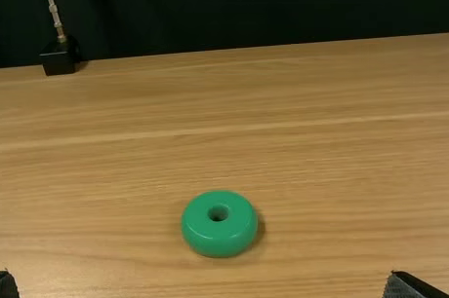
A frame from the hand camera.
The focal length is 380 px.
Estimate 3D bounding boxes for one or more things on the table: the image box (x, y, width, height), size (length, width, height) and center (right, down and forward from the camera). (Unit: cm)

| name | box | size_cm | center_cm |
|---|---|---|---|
| dark green ring | [182, 191, 76, 66] | [5.5, 5.0, 2.1] | [-0.3, 6.0, 28.7] |

